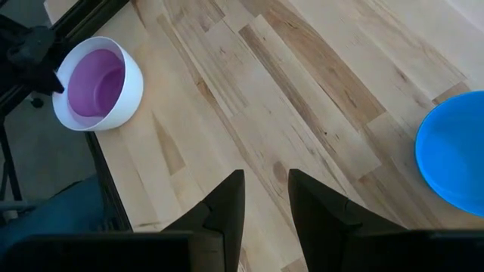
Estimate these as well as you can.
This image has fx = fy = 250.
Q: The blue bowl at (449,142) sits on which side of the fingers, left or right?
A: right
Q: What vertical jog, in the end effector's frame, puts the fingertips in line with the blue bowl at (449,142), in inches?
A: 1.9 in down
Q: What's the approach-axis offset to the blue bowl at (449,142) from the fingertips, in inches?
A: 6.4 in
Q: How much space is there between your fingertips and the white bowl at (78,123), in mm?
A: 416 mm
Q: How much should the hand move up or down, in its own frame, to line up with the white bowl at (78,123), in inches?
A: 2.6 in down
